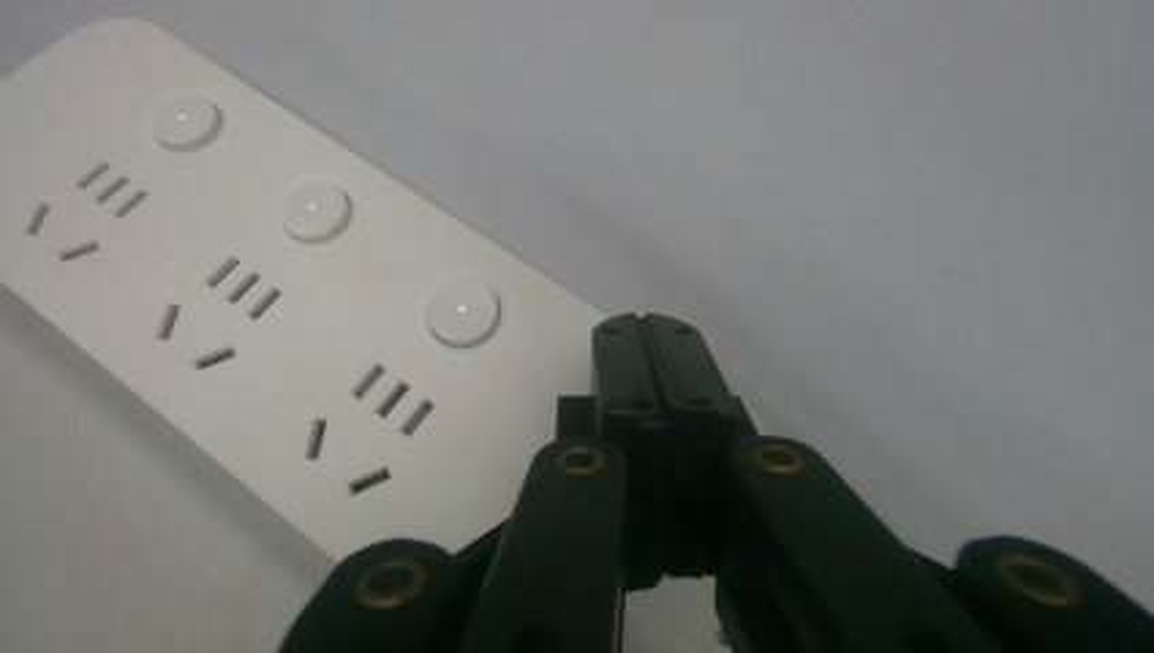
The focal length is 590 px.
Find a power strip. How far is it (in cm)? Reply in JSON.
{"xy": [357, 352], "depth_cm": 11.8}
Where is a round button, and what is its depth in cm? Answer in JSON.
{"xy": [464, 314], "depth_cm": 12.0}
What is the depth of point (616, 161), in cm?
17.3
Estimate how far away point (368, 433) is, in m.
0.112
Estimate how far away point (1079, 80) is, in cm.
18.6
